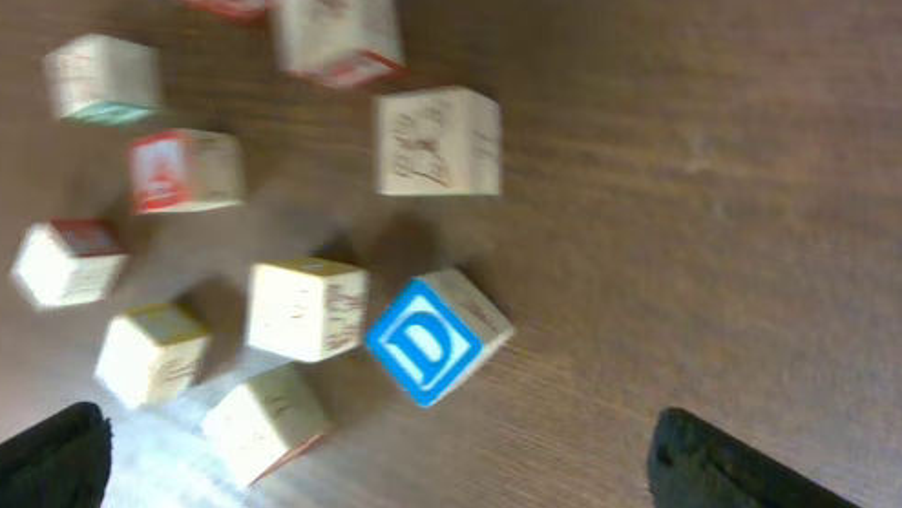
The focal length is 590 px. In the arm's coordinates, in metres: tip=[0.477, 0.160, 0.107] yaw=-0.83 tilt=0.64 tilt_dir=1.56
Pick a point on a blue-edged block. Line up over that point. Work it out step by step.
Blue-edged block: at (428, 348)
Spot straight below the gripper: (545, 325)
Error right in the image ≈ -0.028 m
Error up in the image ≈ -0.004 m
Image right, in the arm's axes = (cos(yaw), sin(yaw)) = (cos(-0.83), sin(-0.83)) = (0.675, -0.738)
Image up, in the arm's axes = (-sin(yaw), cos(yaw)) = (0.738, 0.675)
Move = error right × image right + error up × image up = -0.028 × (0.675, -0.738) + (-0.004) × (0.738, 0.675) = (-0.022, 0.018) m
Goal = tip + move = (0.477, 0.160) + (-0.022, 0.018) = (0.455, 0.178) m
Length of the move = √((-0.022)² + 0.018²) = 0.028 m
Lined up already (within 0.02 m)? 0.028 ≥ 0.02, so no
